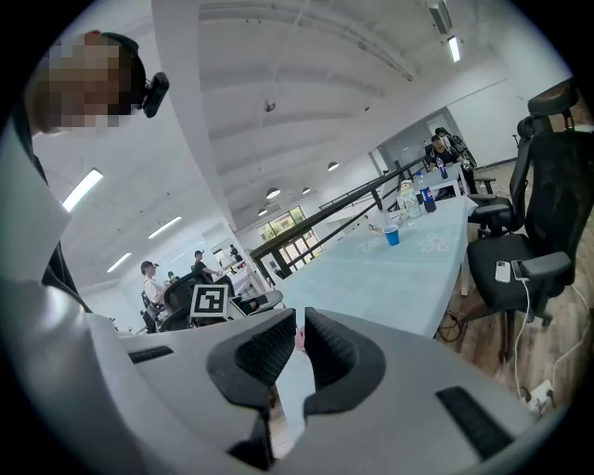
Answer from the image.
**Question:** The point at (324,289) or the point at (250,114): which one is farther away from the camera?
**Answer:** The point at (250,114).

**Question:** Tell me the distance between the point at (324,289) and the point at (289,120). I need it in millimetres.
**Answer:** 4518 mm.

**Question:** Along the viewing direction, how far away is the point at (335,276), in millimetres?
**Answer:** 652 mm.

**Question:** Which of the point at (289,120) and the point at (408,258) is at the front, depth-wise?
**Answer:** The point at (408,258).

**Question:** What's the distance between the point at (335,276) and the point at (264,137), in millimetres?
**Answer:** 4477 mm.

**Question:** Need the farther of the point at (264,137) and the point at (342,271) from the camera.
**Answer:** The point at (264,137).

